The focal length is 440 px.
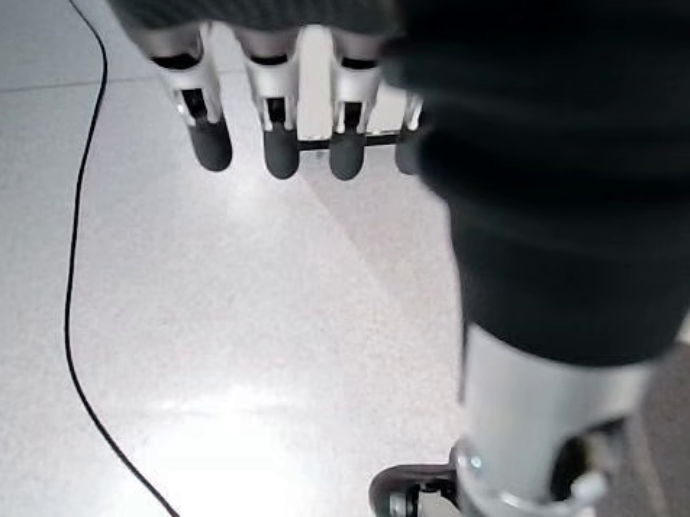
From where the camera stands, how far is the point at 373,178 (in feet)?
2.113

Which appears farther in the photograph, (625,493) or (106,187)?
(106,187)

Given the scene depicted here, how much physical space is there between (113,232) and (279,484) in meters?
0.426

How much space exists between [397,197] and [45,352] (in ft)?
1.703

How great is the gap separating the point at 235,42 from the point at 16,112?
1.252 feet

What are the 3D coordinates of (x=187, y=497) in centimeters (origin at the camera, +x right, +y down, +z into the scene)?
(-18.2, 27.6, 47.3)

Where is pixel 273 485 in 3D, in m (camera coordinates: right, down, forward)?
(-0.082, 0.260, 0.474)

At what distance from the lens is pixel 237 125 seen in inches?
27.79

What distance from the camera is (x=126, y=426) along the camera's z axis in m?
0.513

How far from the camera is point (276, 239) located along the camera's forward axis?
2.017ft

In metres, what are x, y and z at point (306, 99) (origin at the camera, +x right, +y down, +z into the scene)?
(-0.051, -0.198, 0.597)

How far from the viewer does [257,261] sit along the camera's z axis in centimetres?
60.2

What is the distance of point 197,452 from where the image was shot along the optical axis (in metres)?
0.494

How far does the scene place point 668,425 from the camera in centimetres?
47.4

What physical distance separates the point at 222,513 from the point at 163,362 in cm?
20.1

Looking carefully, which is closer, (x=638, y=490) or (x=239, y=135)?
(x=638, y=490)

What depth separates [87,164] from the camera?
2.274 feet

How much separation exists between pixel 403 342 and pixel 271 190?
289 mm

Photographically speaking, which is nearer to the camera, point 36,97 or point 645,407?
point 645,407

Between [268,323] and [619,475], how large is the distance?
420 mm

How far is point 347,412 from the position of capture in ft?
1.657
